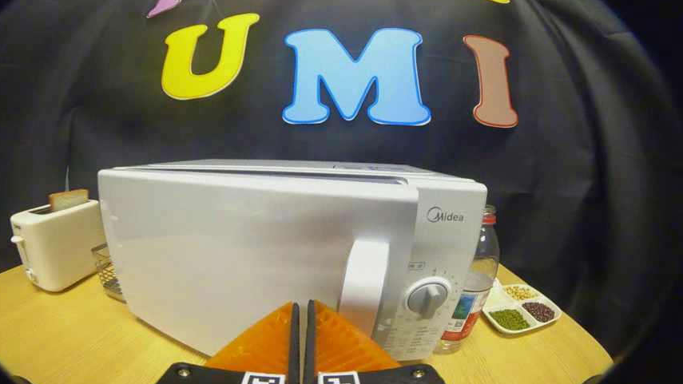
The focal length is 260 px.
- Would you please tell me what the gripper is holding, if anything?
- The gripper doesn't appear to be holding anything.
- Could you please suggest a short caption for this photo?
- Gripper facing a kitchen appliance on a table
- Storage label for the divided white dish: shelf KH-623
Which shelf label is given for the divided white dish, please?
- Shelf KH-623
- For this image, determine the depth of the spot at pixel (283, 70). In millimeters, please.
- Looks like 541 millimeters.
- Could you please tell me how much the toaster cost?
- I can't tell the toaster's price from this photo.
